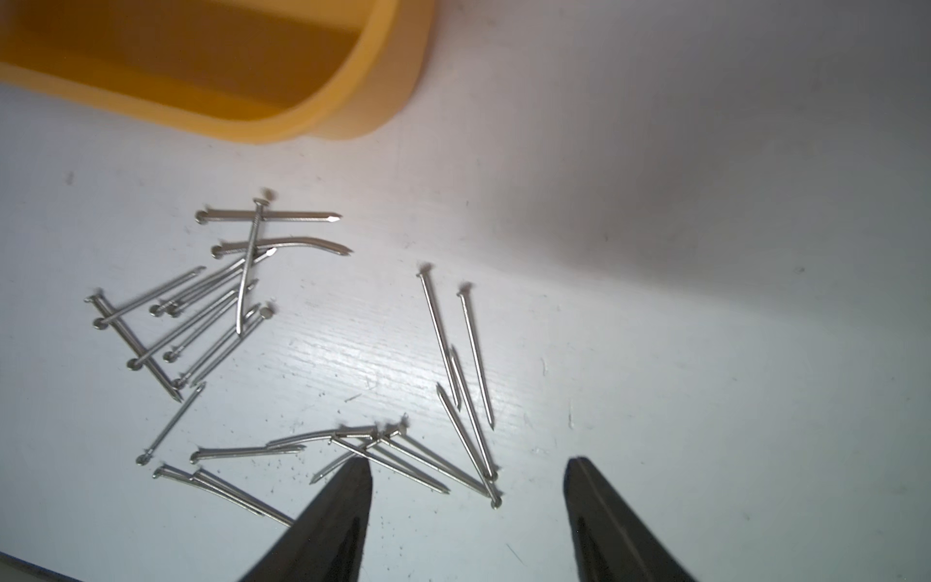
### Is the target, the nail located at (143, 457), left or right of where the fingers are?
left

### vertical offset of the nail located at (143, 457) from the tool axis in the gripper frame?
down 3.8 inches

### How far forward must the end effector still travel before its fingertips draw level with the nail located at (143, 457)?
~3.1 inches

